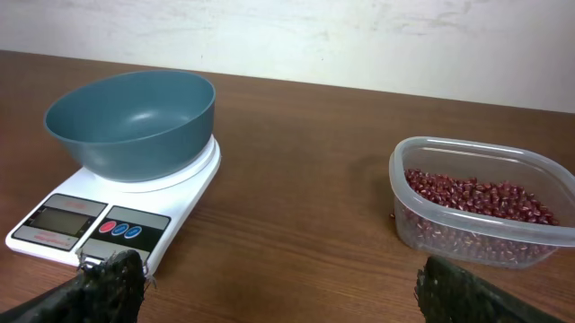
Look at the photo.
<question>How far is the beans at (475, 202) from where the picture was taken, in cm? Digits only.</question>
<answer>28.2</answer>
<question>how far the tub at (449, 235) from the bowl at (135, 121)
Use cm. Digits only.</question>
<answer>38.2</answer>
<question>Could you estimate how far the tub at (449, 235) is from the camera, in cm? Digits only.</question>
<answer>24.9</answer>
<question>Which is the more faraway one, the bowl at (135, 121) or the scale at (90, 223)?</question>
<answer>bowl</answer>
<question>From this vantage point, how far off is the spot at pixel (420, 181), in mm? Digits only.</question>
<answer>304</answer>
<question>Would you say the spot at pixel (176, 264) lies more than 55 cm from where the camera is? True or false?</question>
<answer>False.</answer>
